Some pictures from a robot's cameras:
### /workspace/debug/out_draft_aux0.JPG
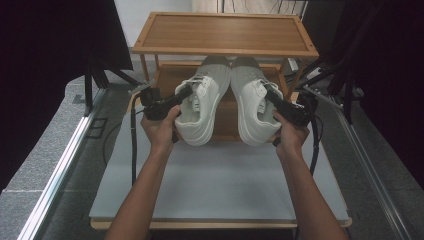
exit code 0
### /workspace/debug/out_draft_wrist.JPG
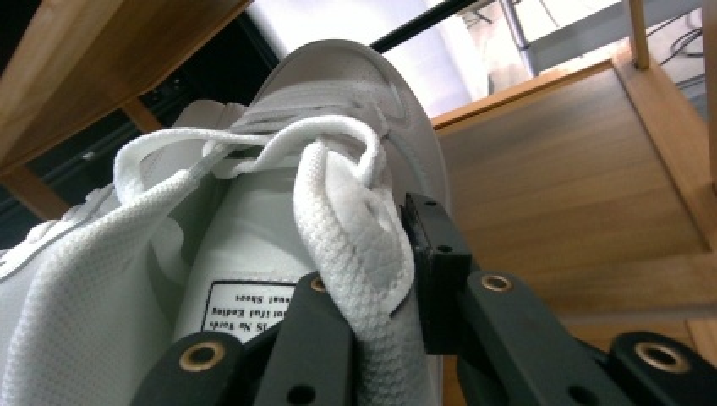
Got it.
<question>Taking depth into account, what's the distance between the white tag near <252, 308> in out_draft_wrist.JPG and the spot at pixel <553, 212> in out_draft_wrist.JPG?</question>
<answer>6.1 inches</answer>
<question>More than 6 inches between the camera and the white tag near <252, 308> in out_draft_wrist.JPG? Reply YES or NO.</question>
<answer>NO</answer>
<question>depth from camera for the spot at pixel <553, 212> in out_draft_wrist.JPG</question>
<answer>7.3 inches</answer>
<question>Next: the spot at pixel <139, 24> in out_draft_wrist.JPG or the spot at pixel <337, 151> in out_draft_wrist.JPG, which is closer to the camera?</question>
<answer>the spot at pixel <337, 151> in out_draft_wrist.JPG</answer>
